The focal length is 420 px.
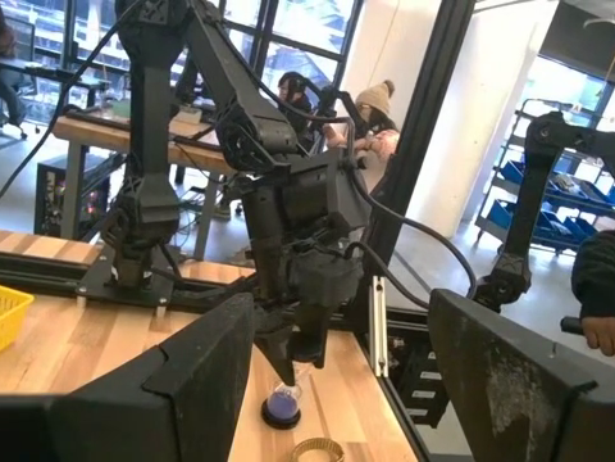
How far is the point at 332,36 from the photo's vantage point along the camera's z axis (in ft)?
11.362

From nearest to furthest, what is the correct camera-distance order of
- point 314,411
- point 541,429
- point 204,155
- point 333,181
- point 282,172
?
1. point 541,429
2. point 333,181
3. point 282,172
4. point 314,411
5. point 204,155

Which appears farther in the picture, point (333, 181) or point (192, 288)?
point (192, 288)

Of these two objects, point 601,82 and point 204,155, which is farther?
point 601,82

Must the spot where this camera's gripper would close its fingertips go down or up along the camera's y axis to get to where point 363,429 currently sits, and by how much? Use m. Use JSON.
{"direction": "down", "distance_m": 0.216}

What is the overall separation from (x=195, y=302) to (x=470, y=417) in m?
0.584

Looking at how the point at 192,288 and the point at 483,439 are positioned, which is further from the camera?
the point at 192,288

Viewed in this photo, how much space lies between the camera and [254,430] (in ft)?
1.466

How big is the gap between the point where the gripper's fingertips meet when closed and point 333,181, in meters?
0.265

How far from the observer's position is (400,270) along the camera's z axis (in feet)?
11.245

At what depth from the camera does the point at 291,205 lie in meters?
0.390

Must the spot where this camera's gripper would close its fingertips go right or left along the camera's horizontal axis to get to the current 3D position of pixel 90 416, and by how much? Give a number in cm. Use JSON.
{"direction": "left", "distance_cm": 3.1}

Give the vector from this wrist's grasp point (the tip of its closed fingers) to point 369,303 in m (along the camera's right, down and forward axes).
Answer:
(0.088, 0.095, 0.551)

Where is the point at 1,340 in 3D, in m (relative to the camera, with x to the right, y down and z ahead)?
(-0.334, 0.119, 0.448)

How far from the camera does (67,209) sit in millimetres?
1948

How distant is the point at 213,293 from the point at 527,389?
609 mm

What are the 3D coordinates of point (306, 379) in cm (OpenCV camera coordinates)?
(-0.1, 19.8, 55.2)

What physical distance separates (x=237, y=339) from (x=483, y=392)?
5.0 cm

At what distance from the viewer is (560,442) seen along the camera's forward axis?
0.060 metres

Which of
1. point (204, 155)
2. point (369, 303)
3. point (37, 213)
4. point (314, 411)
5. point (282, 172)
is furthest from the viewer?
point (37, 213)

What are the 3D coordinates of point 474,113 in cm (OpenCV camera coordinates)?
(159.6, -112.1, 395.2)

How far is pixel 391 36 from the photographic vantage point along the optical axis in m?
3.519

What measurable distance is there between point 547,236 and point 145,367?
5322mm

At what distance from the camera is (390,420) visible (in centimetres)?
51.7

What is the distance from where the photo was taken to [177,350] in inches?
2.78

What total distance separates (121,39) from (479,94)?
13.202 ft

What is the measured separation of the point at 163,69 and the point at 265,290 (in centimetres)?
33.0
